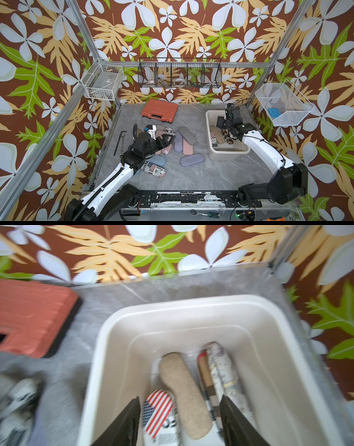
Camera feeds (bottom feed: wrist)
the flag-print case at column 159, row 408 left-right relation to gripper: left
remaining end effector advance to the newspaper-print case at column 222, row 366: 0.11 meters
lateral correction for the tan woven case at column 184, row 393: right
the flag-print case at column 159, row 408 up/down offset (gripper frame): 0.12 meters down
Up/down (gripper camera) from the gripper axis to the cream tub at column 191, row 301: up
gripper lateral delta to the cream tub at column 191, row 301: 0.02 meters to the right
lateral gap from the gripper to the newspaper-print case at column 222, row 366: 0.08 meters to the right
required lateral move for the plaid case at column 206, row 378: right
